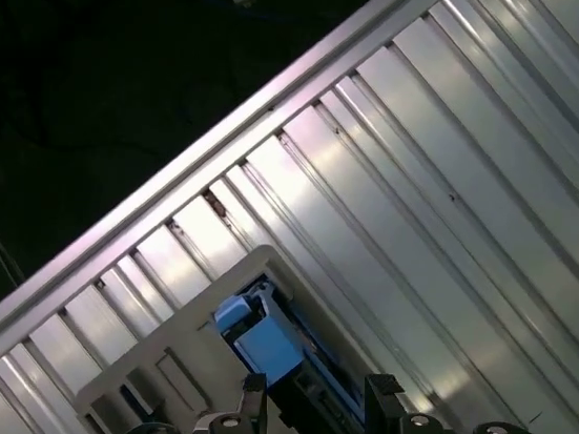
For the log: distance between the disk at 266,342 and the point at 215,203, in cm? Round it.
Between the disk at 266,342 and the point at 215,203, the distance is 19 centimetres.

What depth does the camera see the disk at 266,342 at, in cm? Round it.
The depth of the disk at 266,342 is 19 centimetres.

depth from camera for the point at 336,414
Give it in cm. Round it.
By my estimate, the point at 336,414 is 19 centimetres from the camera.

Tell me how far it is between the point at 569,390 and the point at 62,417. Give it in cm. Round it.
A straight line from the point at 569,390 to the point at 62,417 would be 42 centimetres long.

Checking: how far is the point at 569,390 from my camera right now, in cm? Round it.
Measured from the camera, the point at 569,390 is 33 centimetres away.

